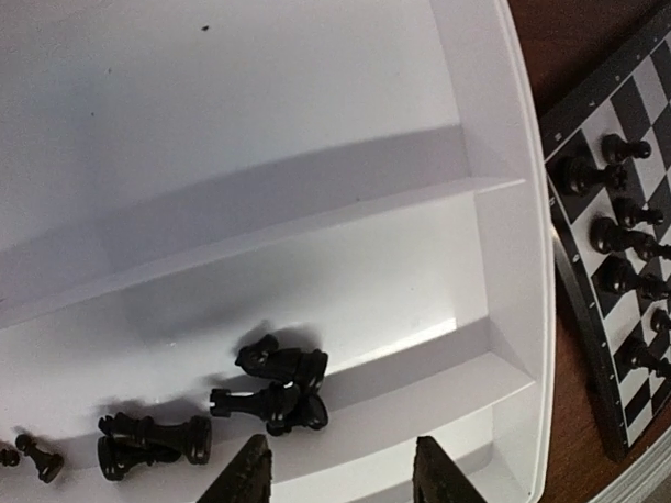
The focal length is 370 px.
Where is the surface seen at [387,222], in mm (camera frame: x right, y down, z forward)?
(19, -11, 134)

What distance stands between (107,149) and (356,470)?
171 millimetres

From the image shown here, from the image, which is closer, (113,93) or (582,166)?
(113,93)

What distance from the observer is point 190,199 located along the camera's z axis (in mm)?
117

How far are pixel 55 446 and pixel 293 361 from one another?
0.122m

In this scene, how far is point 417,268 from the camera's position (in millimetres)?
140

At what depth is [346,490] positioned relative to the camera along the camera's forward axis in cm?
15.5

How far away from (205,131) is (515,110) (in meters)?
0.101

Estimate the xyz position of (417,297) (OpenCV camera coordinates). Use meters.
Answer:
(0.033, 0.018, 0.143)

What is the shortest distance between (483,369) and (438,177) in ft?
0.276

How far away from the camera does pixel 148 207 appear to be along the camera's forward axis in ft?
0.375

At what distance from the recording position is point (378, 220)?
0.133 metres

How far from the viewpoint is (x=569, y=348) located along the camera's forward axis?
0.579ft

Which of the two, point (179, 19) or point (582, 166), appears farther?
point (582, 166)

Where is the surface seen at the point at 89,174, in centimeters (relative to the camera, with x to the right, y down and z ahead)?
(-8.5, -2.7, 10.7)

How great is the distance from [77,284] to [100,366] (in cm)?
3.3

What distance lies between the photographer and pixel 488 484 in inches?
6.39

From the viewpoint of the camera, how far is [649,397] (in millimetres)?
194

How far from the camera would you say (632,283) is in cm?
14.9

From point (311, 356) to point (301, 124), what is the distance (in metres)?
0.081
